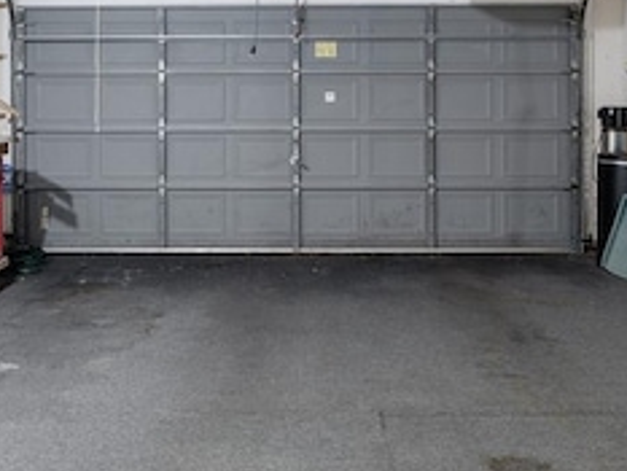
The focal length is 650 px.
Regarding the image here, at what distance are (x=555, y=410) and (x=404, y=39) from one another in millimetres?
3647

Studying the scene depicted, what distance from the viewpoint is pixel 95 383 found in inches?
134

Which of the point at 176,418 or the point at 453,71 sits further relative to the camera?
the point at 453,71

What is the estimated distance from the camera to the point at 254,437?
2.92m

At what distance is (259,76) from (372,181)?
143cm

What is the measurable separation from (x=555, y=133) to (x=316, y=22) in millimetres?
2431

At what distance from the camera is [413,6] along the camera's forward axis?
18.8 feet

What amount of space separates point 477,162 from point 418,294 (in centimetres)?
170

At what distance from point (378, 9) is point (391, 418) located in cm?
391

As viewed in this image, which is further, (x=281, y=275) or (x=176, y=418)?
(x=281, y=275)

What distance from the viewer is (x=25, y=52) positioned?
575cm

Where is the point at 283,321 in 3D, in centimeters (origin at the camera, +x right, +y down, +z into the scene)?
(-20, 50, 437)

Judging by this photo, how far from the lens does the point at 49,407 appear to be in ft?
10.3

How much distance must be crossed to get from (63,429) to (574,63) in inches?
202

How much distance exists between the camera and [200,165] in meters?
5.99

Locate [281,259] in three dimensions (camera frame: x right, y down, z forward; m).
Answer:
(-0.31, 0.15, 5.99)

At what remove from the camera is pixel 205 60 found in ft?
19.0

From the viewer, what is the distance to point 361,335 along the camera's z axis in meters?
4.15

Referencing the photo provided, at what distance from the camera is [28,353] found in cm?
376

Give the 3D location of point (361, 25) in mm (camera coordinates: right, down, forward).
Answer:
(444, -1972, 5771)
